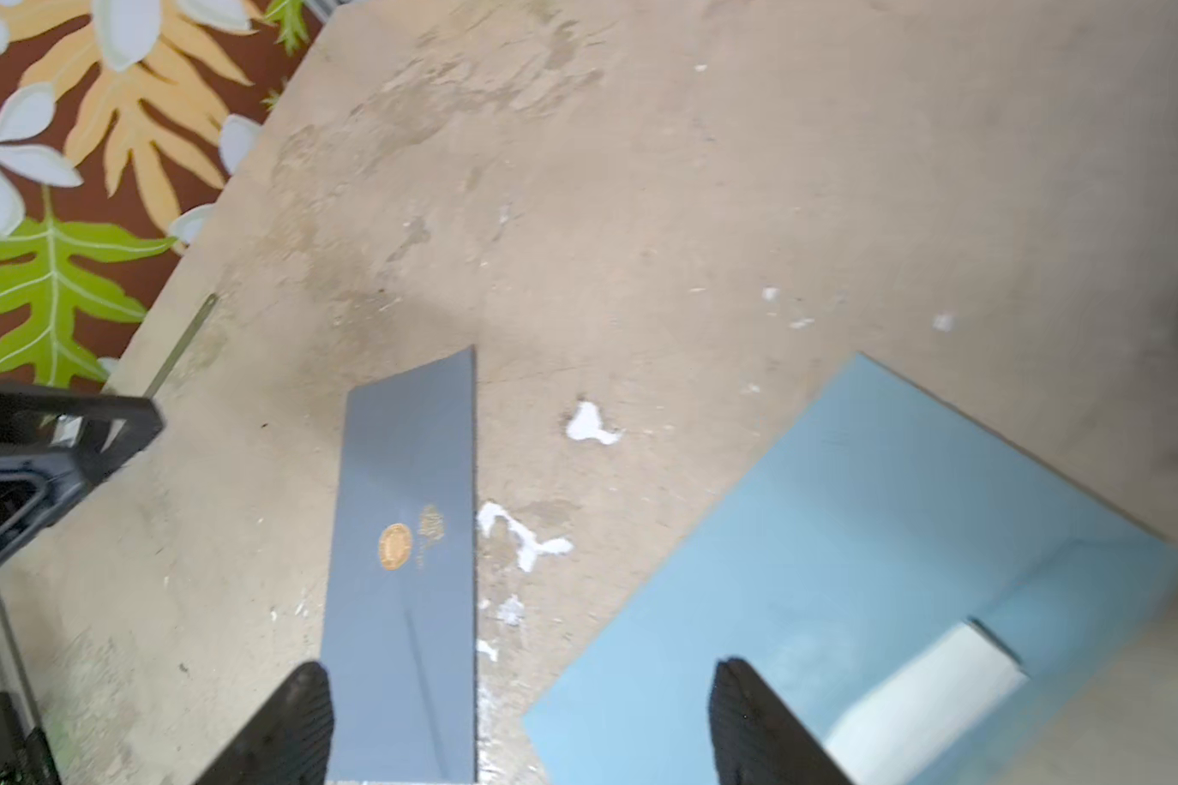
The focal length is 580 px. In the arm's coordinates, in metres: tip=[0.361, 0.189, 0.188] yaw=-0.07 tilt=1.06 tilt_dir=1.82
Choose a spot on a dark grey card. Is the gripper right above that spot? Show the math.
Dark grey card: at (396, 649)
Going straight down, the gripper lands at: (737, 708)
Offset right in the image: about -0.177 m
Offset up in the image: about 0.027 m
Image right, in the arm's axes = (cos(yaw), sin(yaw)) = (cos(-0.07), sin(-0.07)) = (0.998, -0.070)
Image up, in the arm's axes = (-sin(yaw), cos(yaw)) = (0.070, 0.998)
Move = offset right * image right + offset up * image up = -0.177 * (0.998, -0.070) + 0.027 * (0.070, 0.998) = (-0.175, 0.039) m
Goal = tip + move = (0.361, 0.189) + (-0.175, 0.039) = (0.186, 0.228) m
Length of the move = sqrt((-0.175)^2 + 0.039^2) = 0.179 m
Lined up (within 0.02 m)? 0.179 >= 0.02, so no
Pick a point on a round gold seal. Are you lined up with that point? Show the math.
Round gold seal: at (396, 538)
Going straight down, the gripper lands at: (737, 708)
Offset right in the image: about -0.183 m
Offset up in the image: about 0.083 m
Image right, in the arm's axes = (cos(yaw), sin(yaw)) = (cos(-0.07), sin(-0.07)) = (0.998, -0.070)
Image up, in the arm's axes = (-sin(yaw), cos(yaw)) = (0.070, 0.998)
Move = offset right * image right + offset up * image up = -0.183 * (0.998, -0.070) + 0.083 * (0.070, 0.998) = (-0.177, 0.096) m
Goal = tip + move = (0.361, 0.189) + (-0.177, 0.096) = (0.184, 0.285) m
Length of the move = sqrt((-0.177)^2 + 0.096^2) = 0.201 m
Lined up (within 0.02 m)? 0.201 >= 0.02, so no
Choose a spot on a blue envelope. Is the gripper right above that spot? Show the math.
Blue envelope: at (893, 527)
Going straight down, the gripper lands at: (737, 708)
Offset right in the image: about 0.071 m
Offset up in the image: about 0.058 m
Image right, in the arm's axes = (cos(yaw), sin(yaw)) = (cos(-0.07), sin(-0.07)) = (0.998, -0.070)
Image up, in the arm's axes = (-sin(yaw), cos(yaw)) = (0.070, 0.998)
Move = offset right * image right + offset up * image up = 0.071 * (0.998, -0.070) + 0.058 * (0.070, 0.998) = (0.075, 0.053) m
Goal = tip + move = (0.361, 0.189) + (0.075, 0.053) = (0.436, 0.242) m
Length of the move = sqrt(0.075^2 + 0.053^2) = 0.092 m
Lined up (within 0.02 m)? 0.092 >= 0.02, so no
